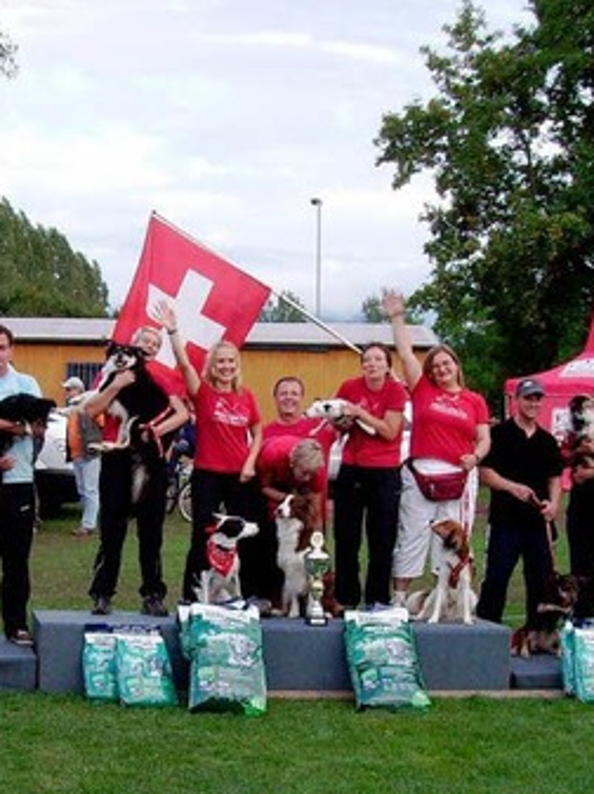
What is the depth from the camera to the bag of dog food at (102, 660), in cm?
683.6
